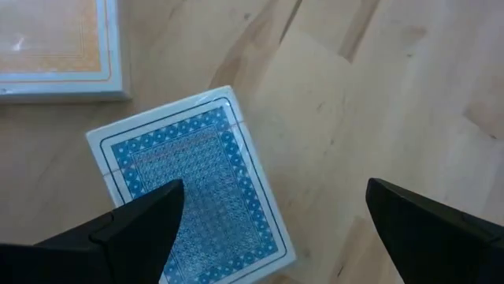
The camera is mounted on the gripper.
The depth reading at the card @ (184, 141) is 4.4 inches.
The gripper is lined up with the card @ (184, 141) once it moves 1.6 inches left and 0.7 inches up.
